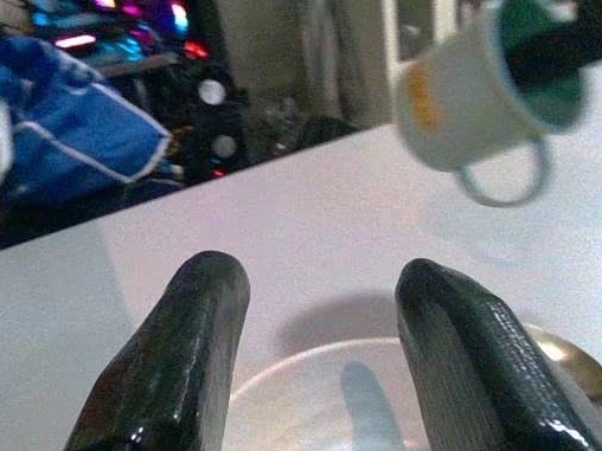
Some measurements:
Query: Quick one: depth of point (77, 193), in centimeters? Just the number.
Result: 70.0
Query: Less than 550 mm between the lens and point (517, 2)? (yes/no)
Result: yes
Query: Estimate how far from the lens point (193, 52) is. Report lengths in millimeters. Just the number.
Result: 1125
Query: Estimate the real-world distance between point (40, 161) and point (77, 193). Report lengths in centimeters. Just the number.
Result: 6.9
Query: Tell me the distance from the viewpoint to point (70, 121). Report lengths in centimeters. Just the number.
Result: 68.4
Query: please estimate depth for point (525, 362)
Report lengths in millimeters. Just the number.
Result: 64
